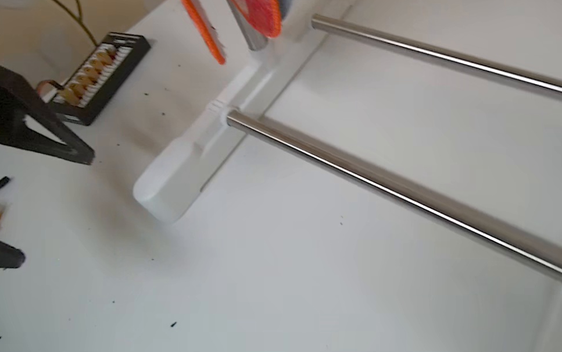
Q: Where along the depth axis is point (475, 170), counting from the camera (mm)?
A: 335 mm
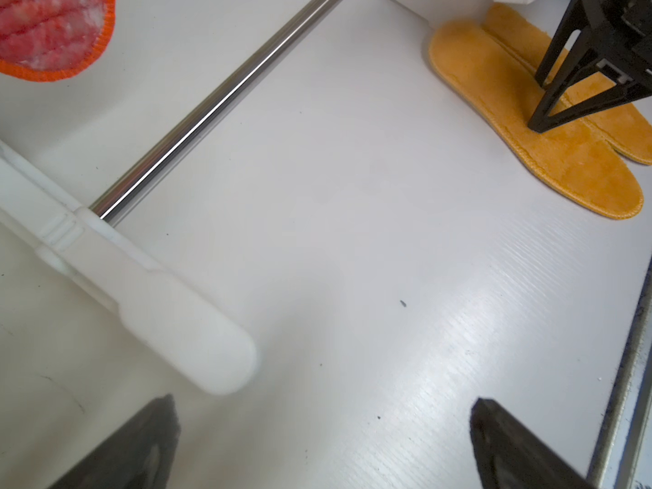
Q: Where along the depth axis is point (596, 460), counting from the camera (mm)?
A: 202 mm
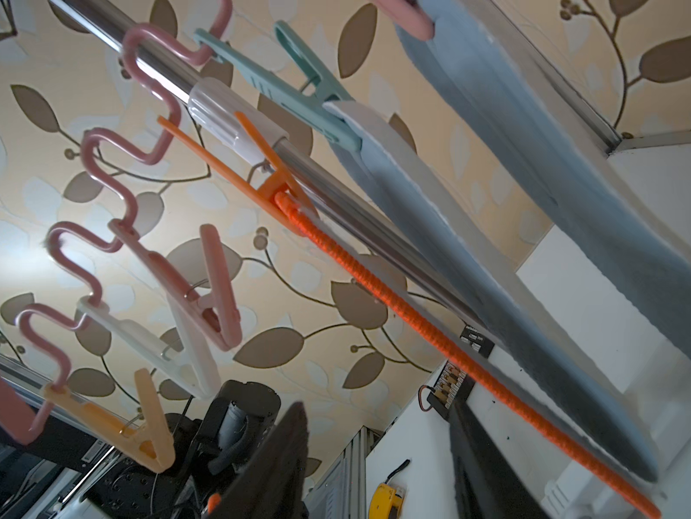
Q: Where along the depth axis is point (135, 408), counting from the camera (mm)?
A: 707 mm
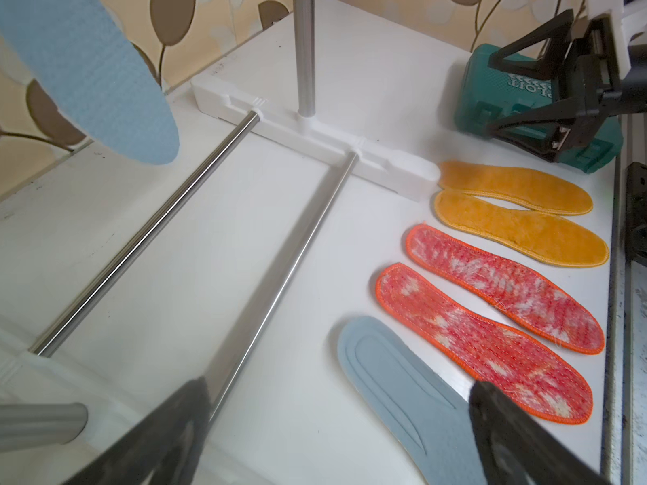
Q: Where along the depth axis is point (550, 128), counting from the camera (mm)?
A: 261 mm
